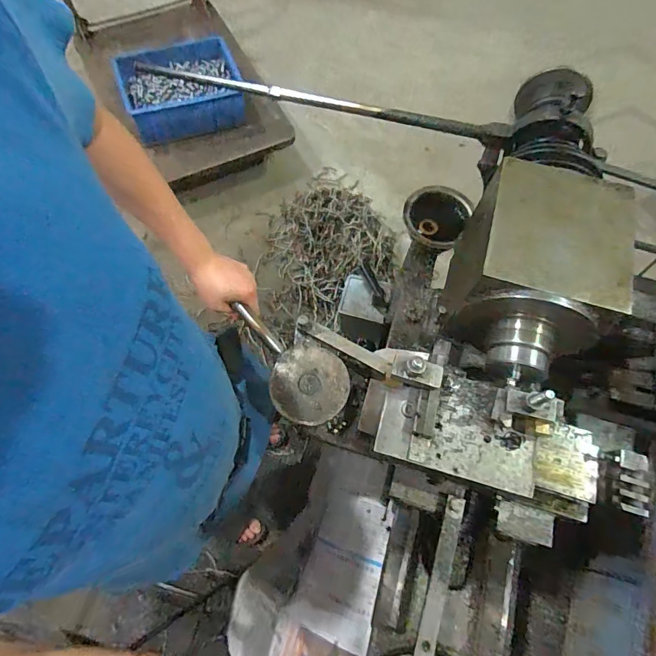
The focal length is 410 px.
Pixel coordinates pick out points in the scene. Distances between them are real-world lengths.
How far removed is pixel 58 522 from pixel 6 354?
4.19 inches

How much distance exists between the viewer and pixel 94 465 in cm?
25.2

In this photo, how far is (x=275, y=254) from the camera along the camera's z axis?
5.258 ft

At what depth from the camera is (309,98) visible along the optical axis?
0.671m

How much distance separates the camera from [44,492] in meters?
0.221

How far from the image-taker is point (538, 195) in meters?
0.474

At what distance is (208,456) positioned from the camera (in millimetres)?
369

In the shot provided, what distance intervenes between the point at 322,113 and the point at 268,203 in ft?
2.166

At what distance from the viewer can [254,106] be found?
1.535m

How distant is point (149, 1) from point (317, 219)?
1465 millimetres

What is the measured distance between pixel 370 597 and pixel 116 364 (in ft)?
1.560

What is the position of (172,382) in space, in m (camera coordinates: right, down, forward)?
(-0.119, 0.042, 0.316)

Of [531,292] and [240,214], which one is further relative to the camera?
[240,214]

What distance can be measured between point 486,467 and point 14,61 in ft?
1.660

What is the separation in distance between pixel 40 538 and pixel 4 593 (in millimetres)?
33

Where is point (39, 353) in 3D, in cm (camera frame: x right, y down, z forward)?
(-14.5, 1.3, 20.7)

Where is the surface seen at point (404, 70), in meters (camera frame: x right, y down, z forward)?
(0.333, -1.118, 1.794)

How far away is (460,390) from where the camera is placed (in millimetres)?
486

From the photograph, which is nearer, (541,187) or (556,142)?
(541,187)

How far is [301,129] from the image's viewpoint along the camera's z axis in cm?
206.8

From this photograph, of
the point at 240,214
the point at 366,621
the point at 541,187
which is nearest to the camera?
the point at 541,187

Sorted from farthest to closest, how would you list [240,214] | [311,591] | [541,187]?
[240,214] > [311,591] > [541,187]
